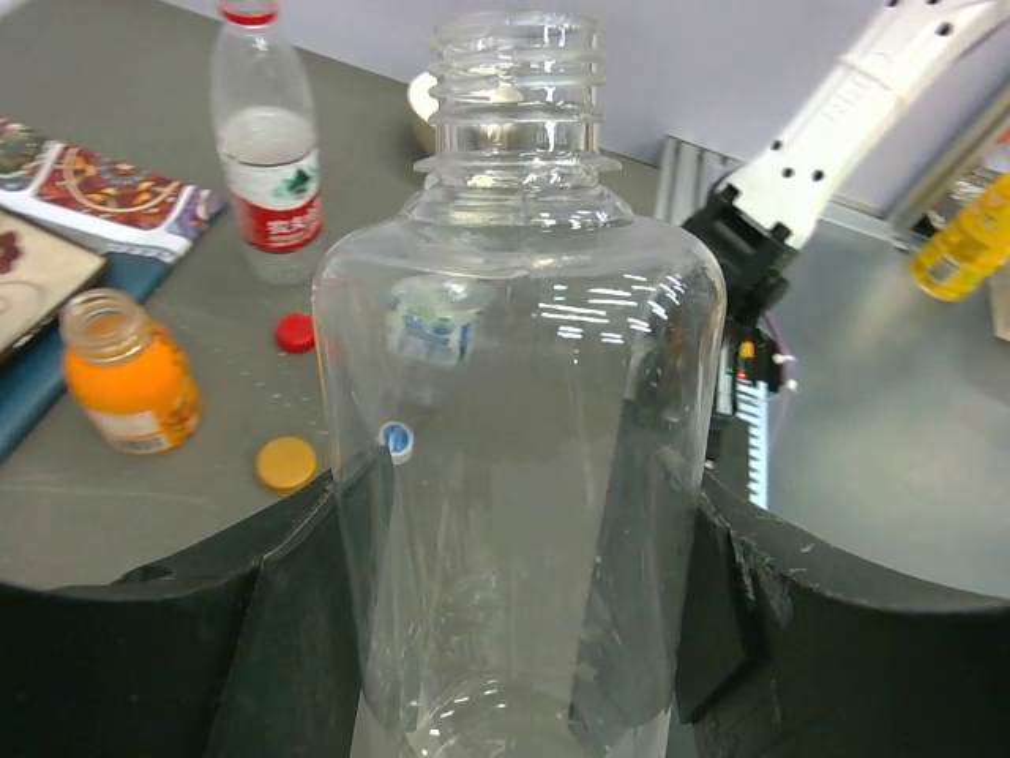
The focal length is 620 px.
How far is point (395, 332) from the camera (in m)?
0.081
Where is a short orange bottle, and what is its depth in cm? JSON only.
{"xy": [123, 363], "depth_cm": 34.6}
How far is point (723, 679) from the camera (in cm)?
9.0
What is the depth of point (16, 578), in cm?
35.6
